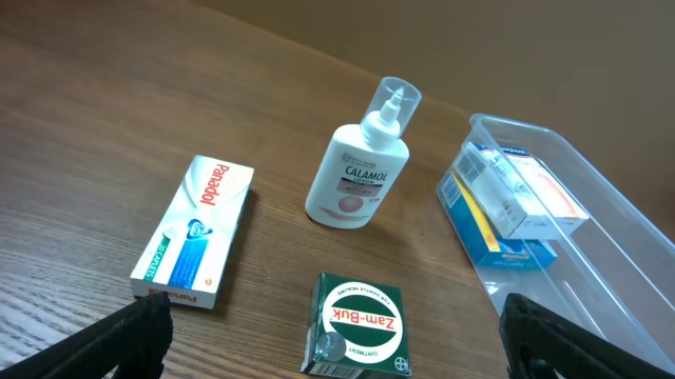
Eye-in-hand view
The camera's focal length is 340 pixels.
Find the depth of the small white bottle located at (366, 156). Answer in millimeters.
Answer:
approximately 251 millimeters
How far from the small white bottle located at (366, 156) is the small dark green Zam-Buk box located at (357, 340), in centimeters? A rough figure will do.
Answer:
approximately 13 centimeters
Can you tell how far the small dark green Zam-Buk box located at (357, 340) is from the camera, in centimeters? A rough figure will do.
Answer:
approximately 22 centimeters
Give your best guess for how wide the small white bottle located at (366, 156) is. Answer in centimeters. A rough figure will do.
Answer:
approximately 6 centimeters
